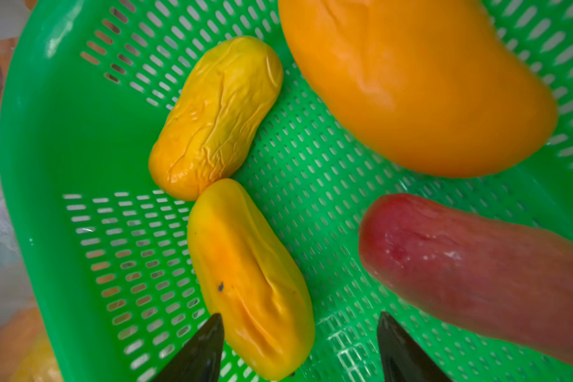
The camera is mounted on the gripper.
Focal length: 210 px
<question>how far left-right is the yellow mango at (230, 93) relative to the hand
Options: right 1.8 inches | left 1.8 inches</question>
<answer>left 1.8 inches</answer>
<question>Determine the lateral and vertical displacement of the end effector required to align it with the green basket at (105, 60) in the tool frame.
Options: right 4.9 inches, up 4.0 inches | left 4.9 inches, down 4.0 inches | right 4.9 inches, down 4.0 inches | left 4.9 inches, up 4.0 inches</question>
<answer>left 4.9 inches, up 4.0 inches</answer>
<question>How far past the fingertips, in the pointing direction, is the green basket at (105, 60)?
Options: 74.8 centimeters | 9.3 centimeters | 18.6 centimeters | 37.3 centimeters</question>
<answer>9.3 centimeters</answer>
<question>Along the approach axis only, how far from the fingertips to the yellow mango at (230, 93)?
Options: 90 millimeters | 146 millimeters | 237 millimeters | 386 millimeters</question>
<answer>90 millimeters</answer>
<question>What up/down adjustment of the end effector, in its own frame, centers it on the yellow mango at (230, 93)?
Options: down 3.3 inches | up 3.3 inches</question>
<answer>up 3.3 inches</answer>
